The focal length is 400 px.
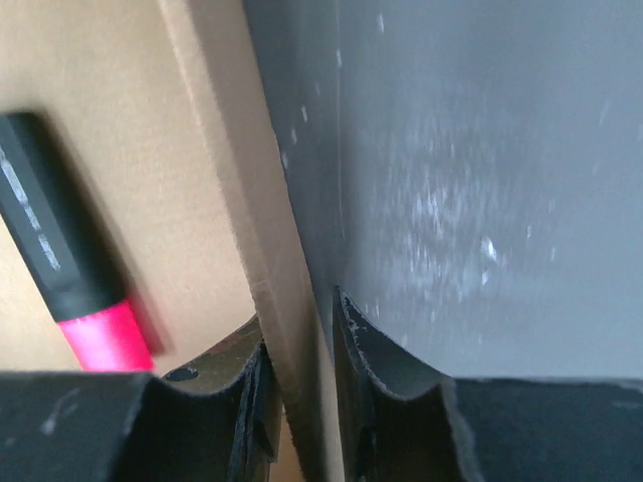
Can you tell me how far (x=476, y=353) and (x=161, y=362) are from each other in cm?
13.4

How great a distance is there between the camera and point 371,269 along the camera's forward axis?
5.92 inches

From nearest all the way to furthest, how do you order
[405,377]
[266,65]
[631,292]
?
[405,377]
[266,65]
[631,292]

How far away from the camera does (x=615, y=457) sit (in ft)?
0.098

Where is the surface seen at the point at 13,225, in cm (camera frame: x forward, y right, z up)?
(13.4, -10.6, 0.7)

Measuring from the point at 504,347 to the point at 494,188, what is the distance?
6.7 cm

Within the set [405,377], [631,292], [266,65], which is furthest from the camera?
[631,292]

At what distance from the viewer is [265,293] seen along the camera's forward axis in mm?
89

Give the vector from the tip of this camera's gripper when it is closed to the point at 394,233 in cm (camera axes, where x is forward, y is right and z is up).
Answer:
(-0.4, 3.0, 2.4)

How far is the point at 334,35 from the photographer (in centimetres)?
12.3

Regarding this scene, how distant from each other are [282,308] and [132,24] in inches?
4.08

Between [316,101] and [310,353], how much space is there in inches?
3.20

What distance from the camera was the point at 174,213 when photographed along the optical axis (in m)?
0.146

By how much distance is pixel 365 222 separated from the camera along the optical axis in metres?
0.144

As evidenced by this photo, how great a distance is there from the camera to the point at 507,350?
0.525 ft

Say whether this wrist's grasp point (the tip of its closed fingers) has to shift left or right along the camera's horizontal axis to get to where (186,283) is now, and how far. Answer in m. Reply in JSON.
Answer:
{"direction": "left", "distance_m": 0.050}

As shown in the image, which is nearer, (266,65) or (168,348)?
(266,65)

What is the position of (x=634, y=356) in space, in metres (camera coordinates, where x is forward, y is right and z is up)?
(0.158, 0.127, -0.046)

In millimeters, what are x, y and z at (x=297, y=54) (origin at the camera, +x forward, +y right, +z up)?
(126, -8, 61)

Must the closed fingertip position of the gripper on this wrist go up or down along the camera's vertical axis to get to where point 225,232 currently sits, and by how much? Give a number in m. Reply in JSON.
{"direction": "up", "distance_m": 0.025}

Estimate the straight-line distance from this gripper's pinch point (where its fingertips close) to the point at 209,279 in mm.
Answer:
42

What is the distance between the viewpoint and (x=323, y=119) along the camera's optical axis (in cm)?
13.2

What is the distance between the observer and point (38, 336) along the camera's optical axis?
16.7 cm

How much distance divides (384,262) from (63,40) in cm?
13.1

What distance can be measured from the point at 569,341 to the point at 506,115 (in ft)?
0.310
